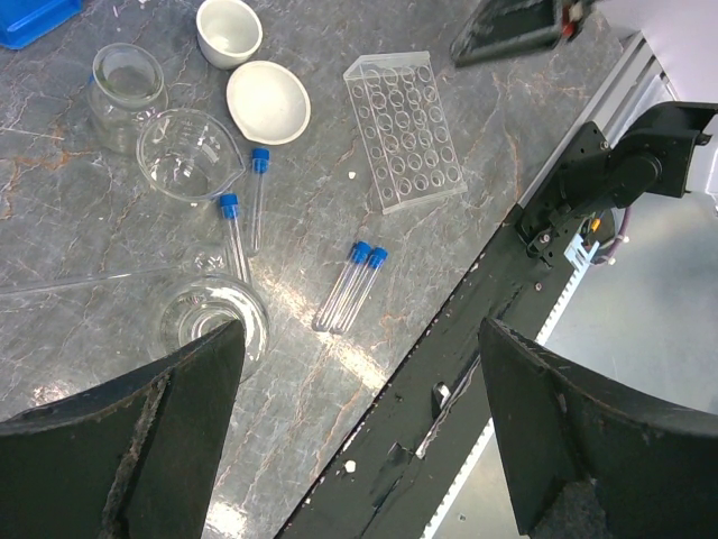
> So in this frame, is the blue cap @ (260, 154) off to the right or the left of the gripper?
left
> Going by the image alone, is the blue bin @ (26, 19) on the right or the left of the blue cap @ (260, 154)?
left
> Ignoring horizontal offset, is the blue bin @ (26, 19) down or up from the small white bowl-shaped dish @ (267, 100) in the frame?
up
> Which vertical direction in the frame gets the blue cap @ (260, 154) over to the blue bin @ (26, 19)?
up
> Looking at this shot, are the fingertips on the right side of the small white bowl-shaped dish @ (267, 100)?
Yes.
